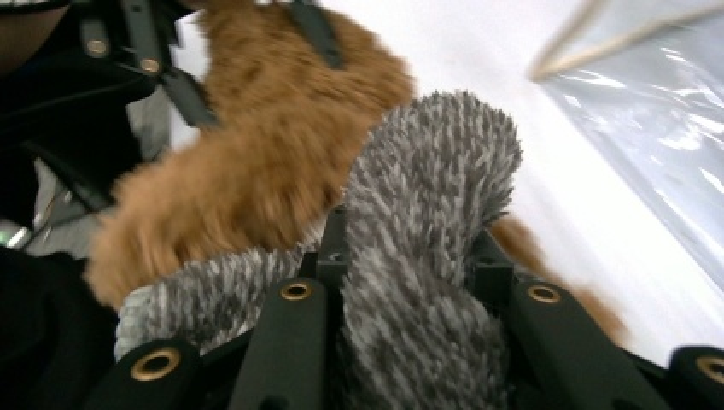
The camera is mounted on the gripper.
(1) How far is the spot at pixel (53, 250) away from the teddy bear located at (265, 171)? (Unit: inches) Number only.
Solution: 52.8
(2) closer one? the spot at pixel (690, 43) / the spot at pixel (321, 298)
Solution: spot at pixel (321, 298)
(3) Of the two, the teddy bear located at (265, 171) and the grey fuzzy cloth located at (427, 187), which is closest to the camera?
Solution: grey fuzzy cloth
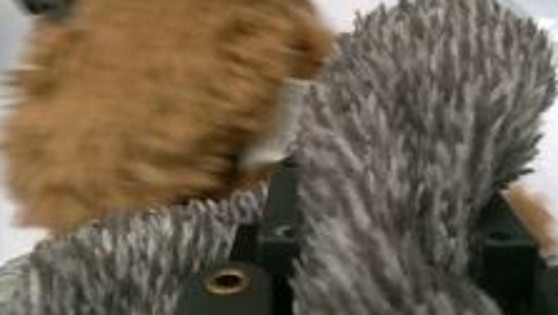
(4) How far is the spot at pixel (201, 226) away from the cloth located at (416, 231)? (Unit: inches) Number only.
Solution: 1.9
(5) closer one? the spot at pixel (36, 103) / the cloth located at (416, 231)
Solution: cloth located at (416, 231)
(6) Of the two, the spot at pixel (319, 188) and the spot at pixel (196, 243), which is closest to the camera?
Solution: spot at pixel (319, 188)
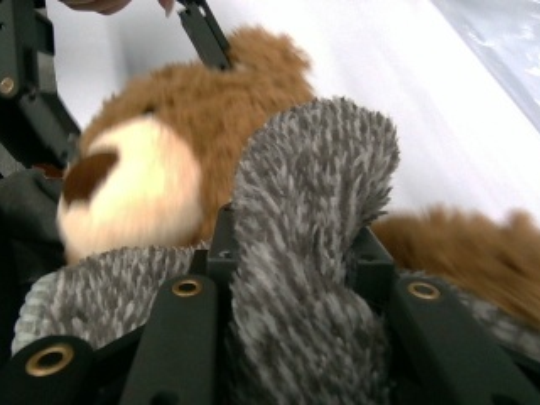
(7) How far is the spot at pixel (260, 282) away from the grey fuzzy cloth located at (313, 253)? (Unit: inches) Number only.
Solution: 0.5
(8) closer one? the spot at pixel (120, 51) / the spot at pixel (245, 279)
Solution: spot at pixel (245, 279)
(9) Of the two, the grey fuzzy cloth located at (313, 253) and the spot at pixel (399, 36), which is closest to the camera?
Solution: grey fuzzy cloth located at (313, 253)
